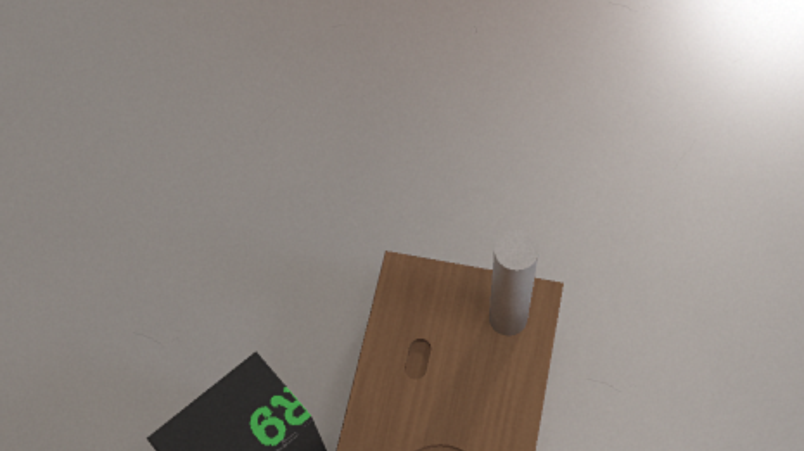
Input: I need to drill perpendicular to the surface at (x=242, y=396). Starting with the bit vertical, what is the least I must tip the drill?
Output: 0 deg
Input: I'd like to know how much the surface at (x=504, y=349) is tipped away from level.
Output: 0 deg
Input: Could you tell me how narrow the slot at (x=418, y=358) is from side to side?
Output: 0.3 inches
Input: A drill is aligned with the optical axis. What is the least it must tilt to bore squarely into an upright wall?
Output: 64 deg
